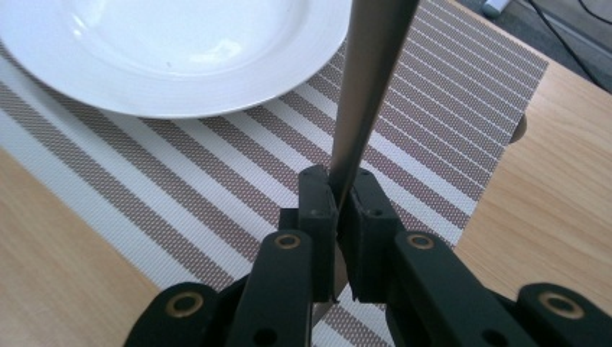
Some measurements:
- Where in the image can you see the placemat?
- x=435, y=122
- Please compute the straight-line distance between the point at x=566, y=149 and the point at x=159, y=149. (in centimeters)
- 27.3 centimeters
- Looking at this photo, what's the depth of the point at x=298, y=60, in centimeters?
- 18.0 centimeters
